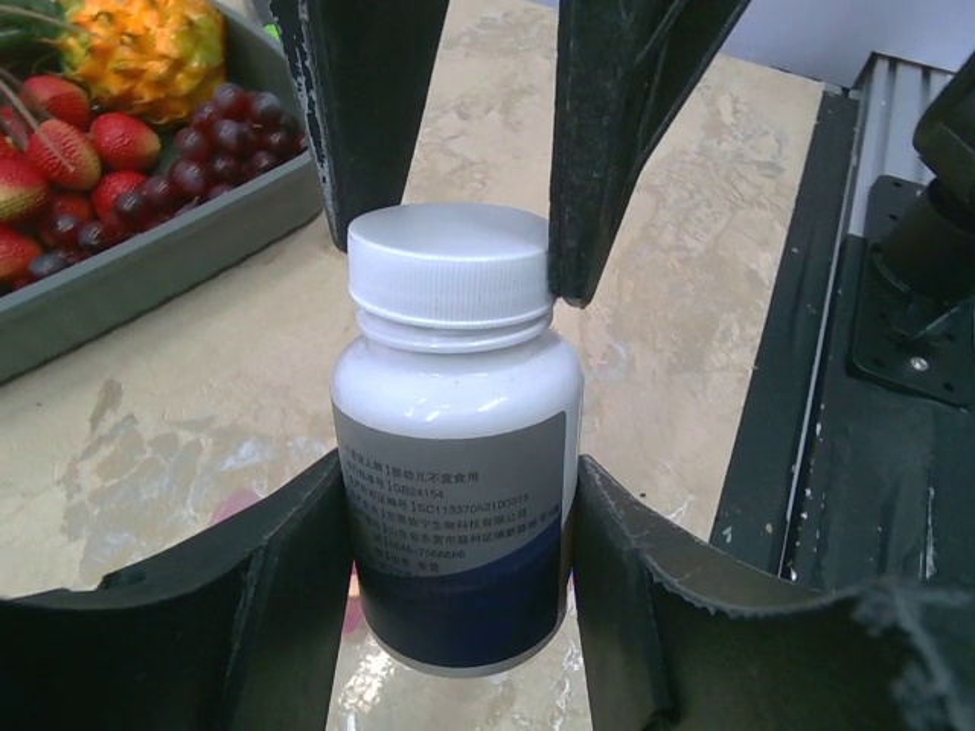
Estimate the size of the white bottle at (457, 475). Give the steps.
Real size: about 9.6 cm
Endpoints: (457, 203), (457, 676)
Size in pixels = 676 - 203 = 473 px
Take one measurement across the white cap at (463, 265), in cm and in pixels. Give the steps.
Real size: about 3.4 cm
Endpoints: (349, 265), (546, 265)
Size in pixels = 546 - 349 = 197 px
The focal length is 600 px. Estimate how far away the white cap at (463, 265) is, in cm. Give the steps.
Distance from the camera = focal length * real size / size in pixels = 600 * 3.4 / 197 = 10.4 cm
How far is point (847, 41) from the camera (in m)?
0.562
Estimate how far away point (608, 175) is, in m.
0.089
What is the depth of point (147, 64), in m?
0.388
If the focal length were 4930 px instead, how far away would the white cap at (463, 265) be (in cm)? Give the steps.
Distance from the camera = focal length * real size / size in pixels = 4930 * 3.4 / 197 = 85.1 cm
